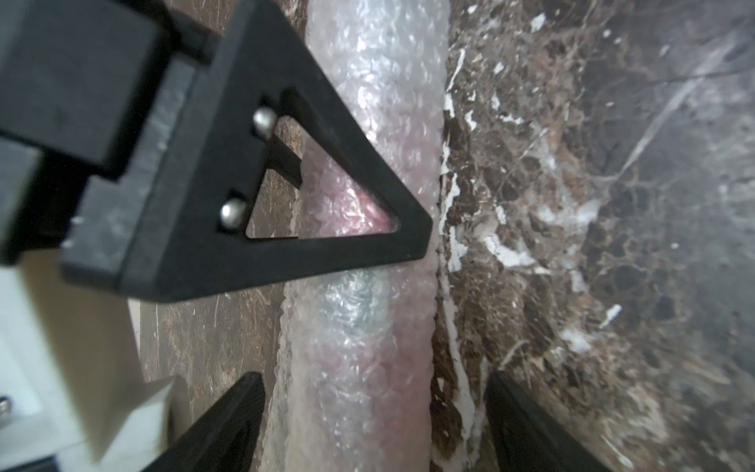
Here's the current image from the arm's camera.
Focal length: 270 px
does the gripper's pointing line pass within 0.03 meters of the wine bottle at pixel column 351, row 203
no
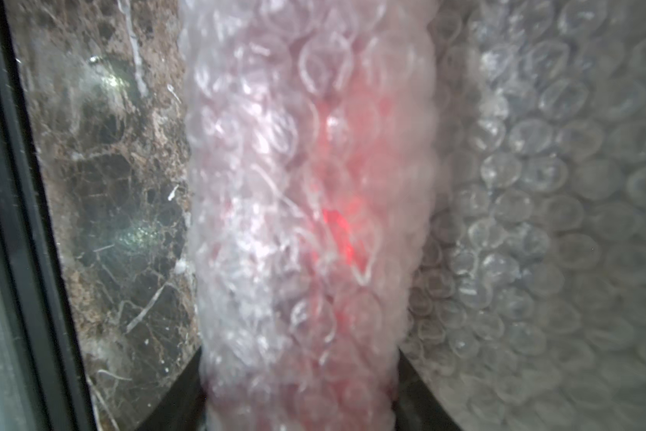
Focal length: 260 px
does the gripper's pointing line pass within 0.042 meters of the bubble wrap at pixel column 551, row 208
no
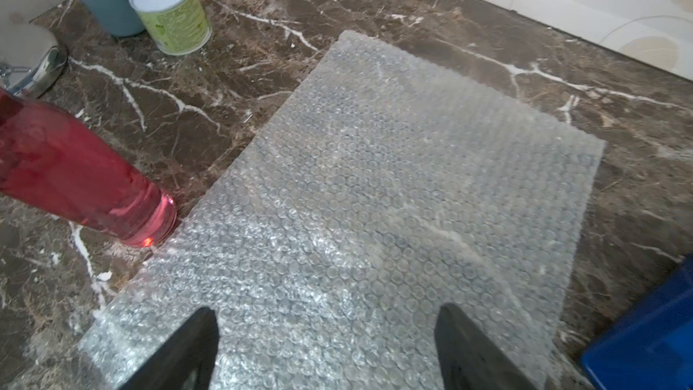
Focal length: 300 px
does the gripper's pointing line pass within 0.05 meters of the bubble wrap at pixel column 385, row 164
no
